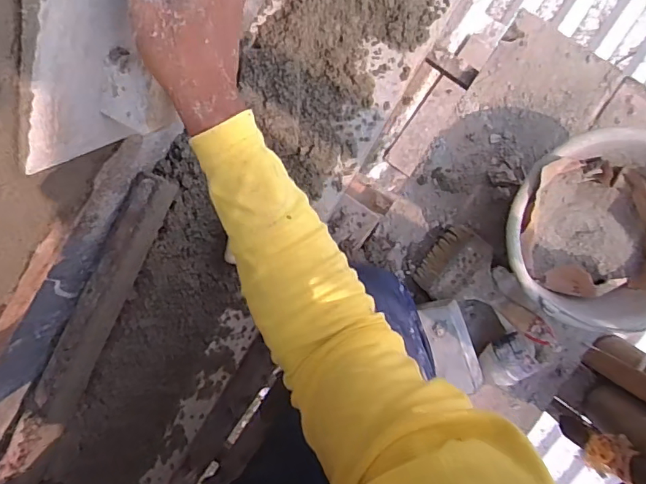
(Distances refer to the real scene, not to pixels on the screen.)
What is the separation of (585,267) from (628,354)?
274mm

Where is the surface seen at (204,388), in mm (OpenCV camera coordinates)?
(-171, 214, 717)

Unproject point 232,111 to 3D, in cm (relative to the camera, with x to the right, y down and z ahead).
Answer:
(-6.6, -9.6, 36.2)

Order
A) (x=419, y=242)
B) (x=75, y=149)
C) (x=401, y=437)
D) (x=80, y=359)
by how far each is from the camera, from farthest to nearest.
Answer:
(x=419, y=242) → (x=80, y=359) → (x=75, y=149) → (x=401, y=437)

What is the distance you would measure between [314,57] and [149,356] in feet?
1.609

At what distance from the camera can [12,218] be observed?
0.431 metres

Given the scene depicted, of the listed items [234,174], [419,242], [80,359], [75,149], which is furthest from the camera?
[419,242]

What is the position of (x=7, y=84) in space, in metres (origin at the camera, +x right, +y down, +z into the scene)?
(-0.216, -0.108, 0.345)

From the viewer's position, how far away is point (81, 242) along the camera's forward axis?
0.652 m

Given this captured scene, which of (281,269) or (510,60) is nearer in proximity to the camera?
(281,269)

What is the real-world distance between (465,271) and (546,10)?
157.2 centimetres

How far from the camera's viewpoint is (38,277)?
0.523 metres

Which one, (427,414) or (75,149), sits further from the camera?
(75,149)

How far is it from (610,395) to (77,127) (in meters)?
0.792

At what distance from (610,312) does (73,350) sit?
0.702 metres

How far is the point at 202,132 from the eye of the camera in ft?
1.173

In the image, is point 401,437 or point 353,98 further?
point 353,98

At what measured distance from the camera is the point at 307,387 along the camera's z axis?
387 millimetres

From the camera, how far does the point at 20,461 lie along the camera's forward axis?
0.669 m

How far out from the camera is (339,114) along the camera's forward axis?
706 millimetres

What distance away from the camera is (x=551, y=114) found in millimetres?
731

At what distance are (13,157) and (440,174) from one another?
0.557m

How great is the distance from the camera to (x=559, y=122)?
73.1 centimetres
